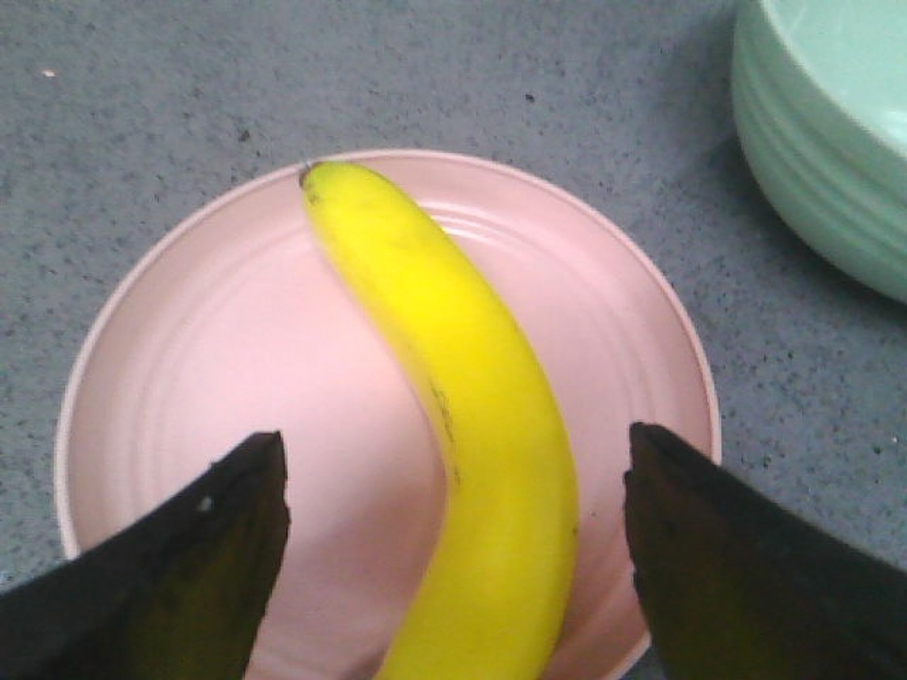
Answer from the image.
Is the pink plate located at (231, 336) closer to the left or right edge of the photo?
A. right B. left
B.
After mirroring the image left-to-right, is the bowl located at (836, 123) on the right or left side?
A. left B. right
A.
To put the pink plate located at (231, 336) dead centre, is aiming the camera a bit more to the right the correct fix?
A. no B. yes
A.
